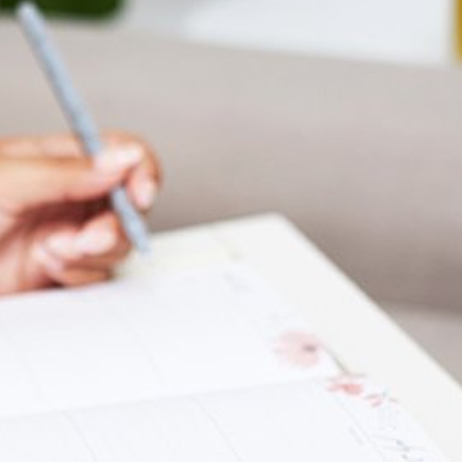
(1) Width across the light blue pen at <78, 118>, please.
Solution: 8 millimeters
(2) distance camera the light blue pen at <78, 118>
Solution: 866 millimeters
